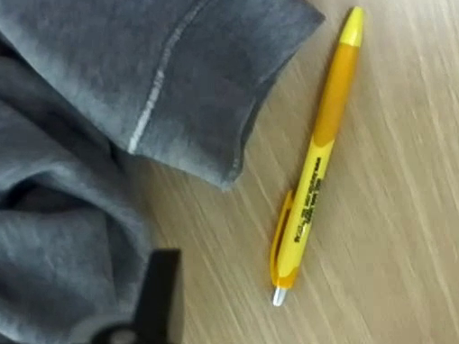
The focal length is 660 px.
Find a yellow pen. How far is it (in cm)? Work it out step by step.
Position in the image: (290, 237)
Edge pixels: (272, 301), (356, 7)
Size in pixels = sqrt((356 - 272)^2 + (301 - 7)^2) = 306 px
Physical size ≈ 13.7 cm
Depth = focal length * physical size / size in pixels = 660 * 13.7 / 306 = 29.5 cm
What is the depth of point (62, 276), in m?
0.25
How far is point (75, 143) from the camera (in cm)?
27.0
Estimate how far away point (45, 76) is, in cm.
24.2
